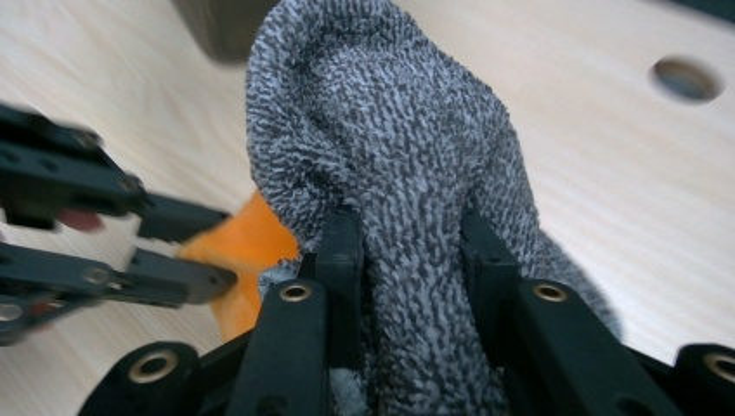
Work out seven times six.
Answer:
Forty-two
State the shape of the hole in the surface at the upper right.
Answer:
Round
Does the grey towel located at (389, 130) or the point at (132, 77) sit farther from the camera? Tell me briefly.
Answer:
The point at (132, 77), I'd say.
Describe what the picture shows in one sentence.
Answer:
A black gripper holds a speckled grey cloth above a light wood-grain surface, while another black gripper on the left holds something orange.
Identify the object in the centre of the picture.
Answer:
It is a fuzzy, speckled grey cloth, like a towel.
